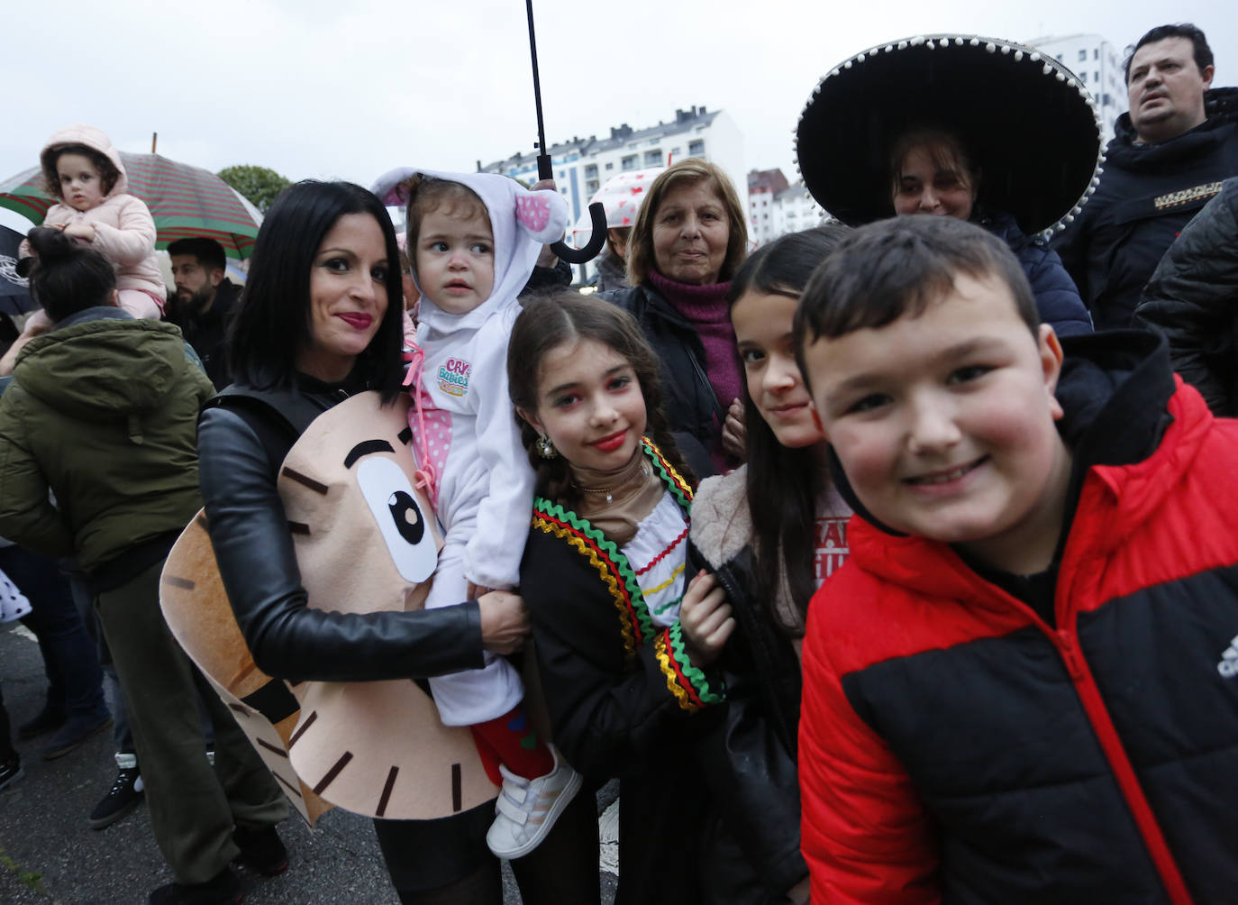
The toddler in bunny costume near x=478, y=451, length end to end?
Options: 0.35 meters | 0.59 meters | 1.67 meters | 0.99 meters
0.99 meters
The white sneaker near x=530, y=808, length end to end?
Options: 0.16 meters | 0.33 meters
0.16 meters
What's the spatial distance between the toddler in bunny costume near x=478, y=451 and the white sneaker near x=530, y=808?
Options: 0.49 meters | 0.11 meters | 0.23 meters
0.49 meters
